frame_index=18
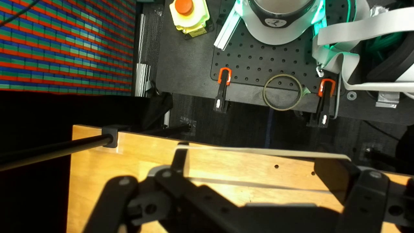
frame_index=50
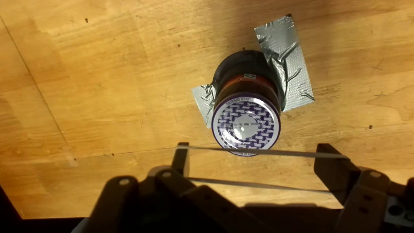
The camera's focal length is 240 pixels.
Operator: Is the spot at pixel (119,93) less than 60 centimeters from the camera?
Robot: Yep
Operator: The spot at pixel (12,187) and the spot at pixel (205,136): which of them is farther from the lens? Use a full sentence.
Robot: Between the spot at pixel (12,187) and the spot at pixel (205,136), the more distant from the lens is the spot at pixel (12,187).
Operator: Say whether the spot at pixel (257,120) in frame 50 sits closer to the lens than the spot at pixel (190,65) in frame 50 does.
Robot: Yep
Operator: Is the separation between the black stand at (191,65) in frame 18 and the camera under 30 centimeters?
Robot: Nope
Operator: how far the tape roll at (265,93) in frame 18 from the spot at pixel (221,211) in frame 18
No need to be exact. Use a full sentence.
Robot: The 3D distance between the tape roll at (265,93) in frame 18 and the spot at pixel (221,211) in frame 18 comes to 50 centimeters.
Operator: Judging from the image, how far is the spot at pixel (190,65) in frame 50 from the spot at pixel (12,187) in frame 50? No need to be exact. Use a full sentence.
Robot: Measured point to point, the spot at pixel (190,65) in frame 50 and the spot at pixel (12,187) in frame 50 are 51 centimeters apart.
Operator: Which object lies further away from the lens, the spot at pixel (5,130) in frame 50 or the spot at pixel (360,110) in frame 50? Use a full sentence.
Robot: Looking at the spot at pixel (5,130) in frame 50 and the spot at pixel (360,110) in frame 50, the one further back is the spot at pixel (5,130) in frame 50.
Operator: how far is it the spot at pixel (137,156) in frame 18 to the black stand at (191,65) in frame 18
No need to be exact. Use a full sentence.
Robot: The distance of the spot at pixel (137,156) in frame 18 from the black stand at (191,65) in frame 18 is about 28 centimeters.
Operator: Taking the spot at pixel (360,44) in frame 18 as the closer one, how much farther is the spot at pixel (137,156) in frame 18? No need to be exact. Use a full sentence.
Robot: How much farther the spot at pixel (137,156) in frame 18 is than the spot at pixel (360,44) in frame 18 from the camera: 17 centimeters.
